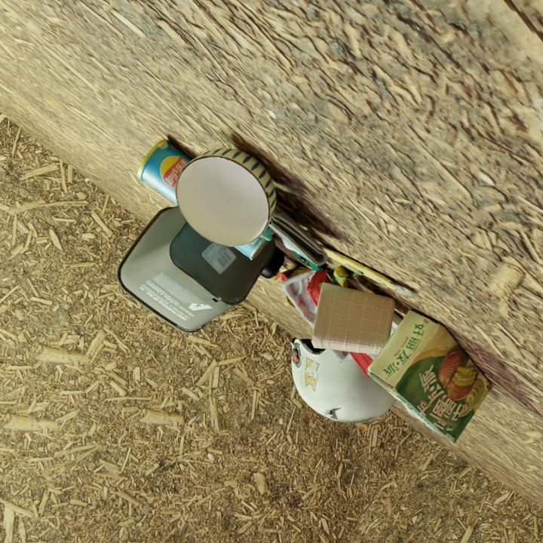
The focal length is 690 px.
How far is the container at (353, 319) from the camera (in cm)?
103.0
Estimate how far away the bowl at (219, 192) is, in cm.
81.6
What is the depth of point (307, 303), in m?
1.125
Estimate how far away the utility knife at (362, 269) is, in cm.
93.6
